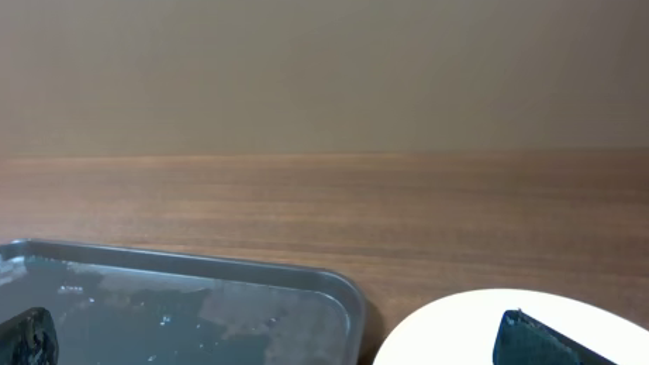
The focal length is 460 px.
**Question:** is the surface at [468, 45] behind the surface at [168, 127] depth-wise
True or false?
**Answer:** false

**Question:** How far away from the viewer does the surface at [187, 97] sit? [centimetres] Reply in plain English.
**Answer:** From the viewpoint of this photo, the surface at [187, 97] is 62.3 centimetres away.

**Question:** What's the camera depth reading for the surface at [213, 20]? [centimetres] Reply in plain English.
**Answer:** From the lens, the surface at [213, 20] is about 56.4 centimetres away.

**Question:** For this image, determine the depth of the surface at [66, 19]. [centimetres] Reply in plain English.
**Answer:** In camera coordinates, the surface at [66, 19] has a depth of 58.7 centimetres.

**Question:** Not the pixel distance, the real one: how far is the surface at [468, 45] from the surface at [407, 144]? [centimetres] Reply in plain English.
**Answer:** Straight-line distance, the surface at [468, 45] to the surface at [407, 144]: 14.2 centimetres.

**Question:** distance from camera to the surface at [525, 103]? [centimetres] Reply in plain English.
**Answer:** Relative to the camera, the surface at [525, 103] sits at a depth of 56.7 centimetres.

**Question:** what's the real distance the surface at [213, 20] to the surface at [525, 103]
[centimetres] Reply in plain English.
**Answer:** The distance separating the surface at [213, 20] and the surface at [525, 103] is roughly 39.6 centimetres.

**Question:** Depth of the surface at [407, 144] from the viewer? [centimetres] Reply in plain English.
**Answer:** In camera coordinates, the surface at [407, 144] has a depth of 61.3 centimetres.

